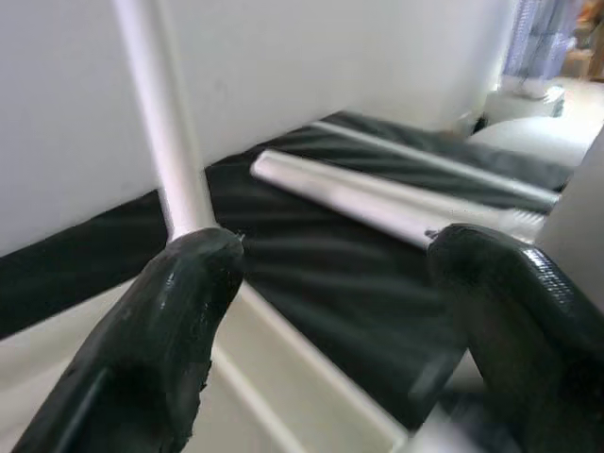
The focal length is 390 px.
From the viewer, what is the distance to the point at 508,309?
2.73 inches

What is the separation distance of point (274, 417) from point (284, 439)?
16 mm

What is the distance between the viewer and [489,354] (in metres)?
0.075

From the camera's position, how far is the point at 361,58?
0.779 metres

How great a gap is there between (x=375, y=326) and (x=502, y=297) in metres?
0.279

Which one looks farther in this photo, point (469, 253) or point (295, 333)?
point (295, 333)

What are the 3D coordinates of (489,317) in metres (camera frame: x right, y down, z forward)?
(0.036, 0.018, 0.075)

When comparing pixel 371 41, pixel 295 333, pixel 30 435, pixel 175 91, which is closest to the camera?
pixel 30 435

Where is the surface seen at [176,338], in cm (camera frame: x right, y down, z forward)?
(-2.1, 1.8, 6.2)

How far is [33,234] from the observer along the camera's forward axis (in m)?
0.440

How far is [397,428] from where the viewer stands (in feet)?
0.823

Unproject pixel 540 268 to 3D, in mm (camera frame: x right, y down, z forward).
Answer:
(42, 7, 67)

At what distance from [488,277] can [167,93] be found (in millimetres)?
224

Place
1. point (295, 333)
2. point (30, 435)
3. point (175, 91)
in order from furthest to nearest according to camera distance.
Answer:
point (295, 333), point (175, 91), point (30, 435)

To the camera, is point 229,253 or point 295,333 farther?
point 295,333

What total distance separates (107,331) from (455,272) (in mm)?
71

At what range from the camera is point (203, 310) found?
0.239 ft

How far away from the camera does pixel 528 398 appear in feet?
0.213

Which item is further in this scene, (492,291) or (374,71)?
(374,71)

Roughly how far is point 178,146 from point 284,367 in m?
0.175

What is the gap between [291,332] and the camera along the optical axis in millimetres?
320

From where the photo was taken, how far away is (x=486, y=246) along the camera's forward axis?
78 millimetres

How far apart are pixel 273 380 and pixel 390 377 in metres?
0.088
